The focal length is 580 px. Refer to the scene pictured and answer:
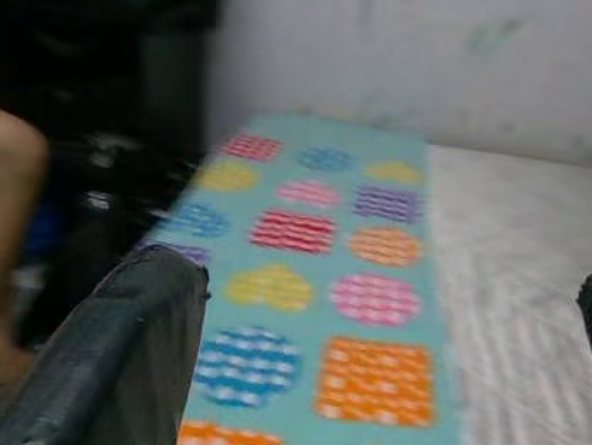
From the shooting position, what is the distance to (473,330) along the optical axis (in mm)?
744

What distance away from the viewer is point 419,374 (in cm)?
65.7

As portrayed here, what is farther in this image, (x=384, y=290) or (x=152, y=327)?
(x=384, y=290)

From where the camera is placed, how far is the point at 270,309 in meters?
0.752

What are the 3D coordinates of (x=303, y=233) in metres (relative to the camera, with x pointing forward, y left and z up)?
(0.939, -0.013, -0.019)

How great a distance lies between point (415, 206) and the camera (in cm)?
106.4

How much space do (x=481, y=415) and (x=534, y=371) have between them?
0.374 feet

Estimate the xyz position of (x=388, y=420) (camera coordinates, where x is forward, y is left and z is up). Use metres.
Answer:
(0.591, -0.096, -0.205)

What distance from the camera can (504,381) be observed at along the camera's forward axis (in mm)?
655

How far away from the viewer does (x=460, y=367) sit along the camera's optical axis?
674mm

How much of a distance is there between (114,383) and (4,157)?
1025 millimetres

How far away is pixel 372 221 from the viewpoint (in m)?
1.000

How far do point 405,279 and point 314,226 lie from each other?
193 millimetres

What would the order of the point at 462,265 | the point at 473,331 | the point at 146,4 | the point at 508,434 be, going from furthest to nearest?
the point at 146,4, the point at 462,265, the point at 473,331, the point at 508,434

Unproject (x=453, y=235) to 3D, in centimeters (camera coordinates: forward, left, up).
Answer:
(97.9, -27.0, -2.2)

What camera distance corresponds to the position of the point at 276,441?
56.0 cm

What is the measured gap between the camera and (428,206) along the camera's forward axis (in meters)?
1.071

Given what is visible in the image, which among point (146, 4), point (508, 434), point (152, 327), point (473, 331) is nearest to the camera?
point (152, 327)

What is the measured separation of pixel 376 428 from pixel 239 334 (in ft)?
0.682

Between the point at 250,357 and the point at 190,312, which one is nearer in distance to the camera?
the point at 190,312

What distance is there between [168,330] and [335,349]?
0.625 meters

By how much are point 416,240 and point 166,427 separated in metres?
0.894

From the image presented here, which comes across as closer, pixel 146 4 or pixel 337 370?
pixel 337 370
